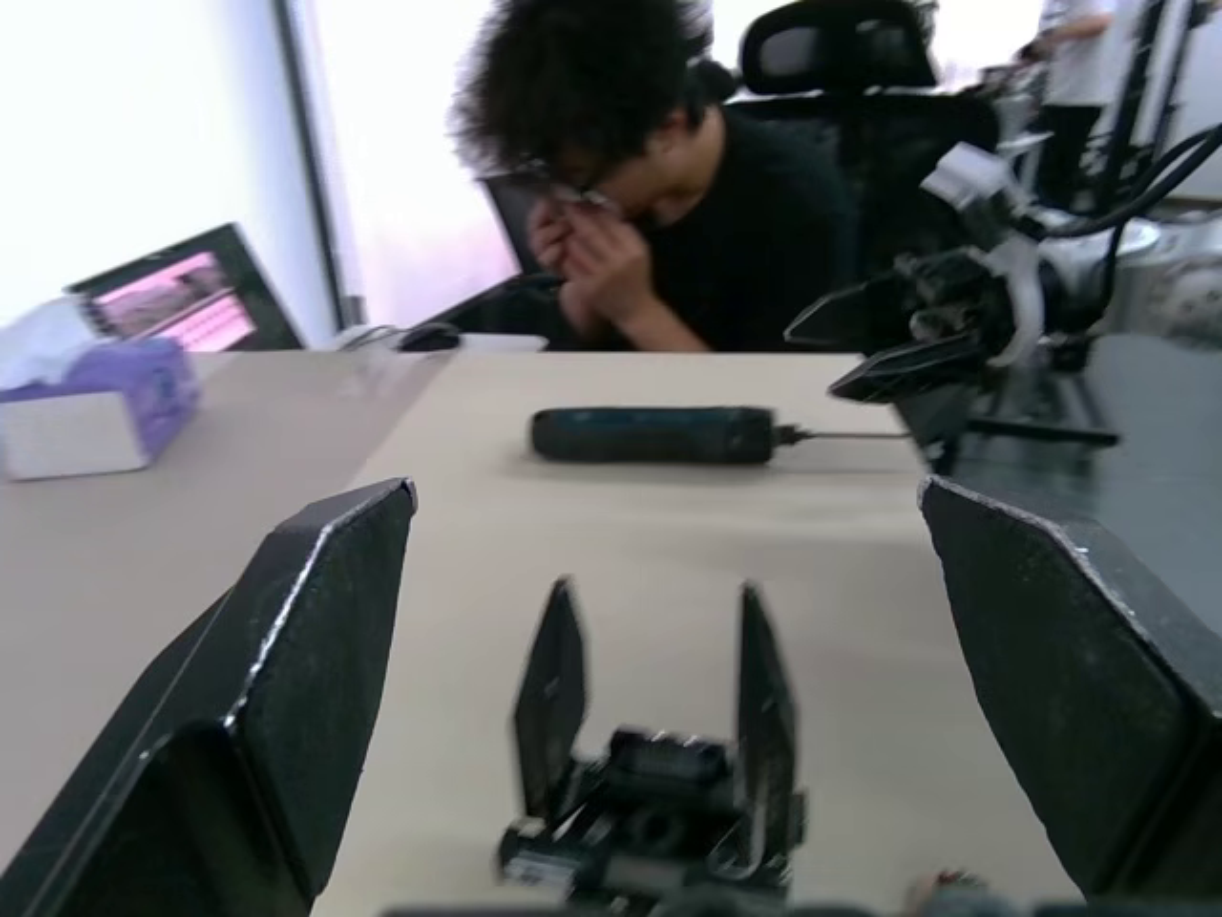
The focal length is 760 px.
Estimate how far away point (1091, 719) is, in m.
0.07
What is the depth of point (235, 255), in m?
1.08
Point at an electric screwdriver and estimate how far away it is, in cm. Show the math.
Pixel: (566, 434)
Endpoints: (531, 436), (896, 436)
Apparent size = 896 - 531 = 365 px
Real size ≈ 25.4 cm
Distance from the camera = focal length · real size / apparent size = 760 · 25.4 / 365 = 52.9 cm
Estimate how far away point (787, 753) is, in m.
0.18
